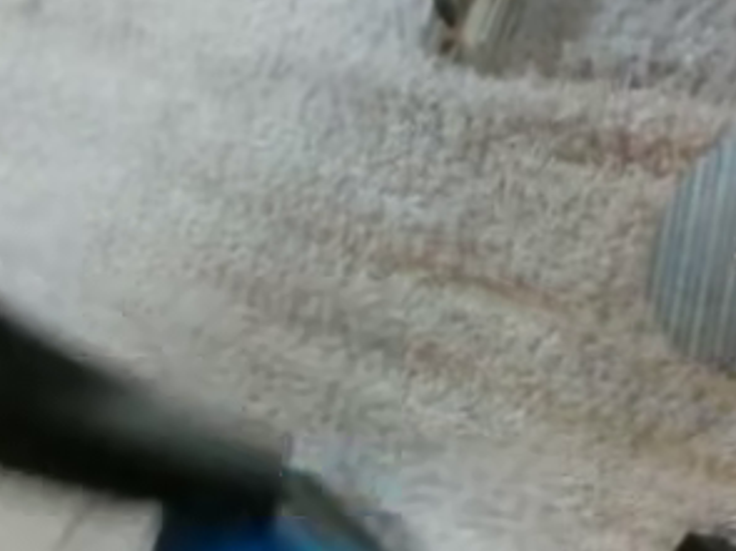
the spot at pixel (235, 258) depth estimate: 45.9 centimeters.
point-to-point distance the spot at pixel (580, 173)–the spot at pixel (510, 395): 5.7 centimeters.
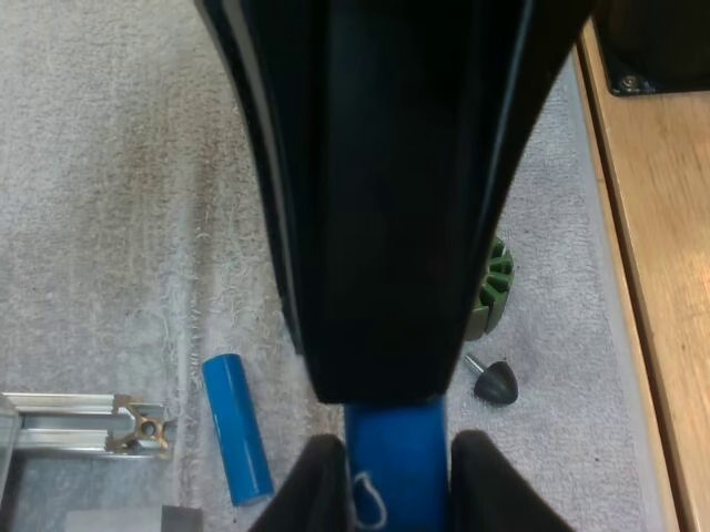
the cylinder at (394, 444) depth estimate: 9.3 centimeters.
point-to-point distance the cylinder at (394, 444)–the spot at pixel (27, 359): 28.8 centimeters.
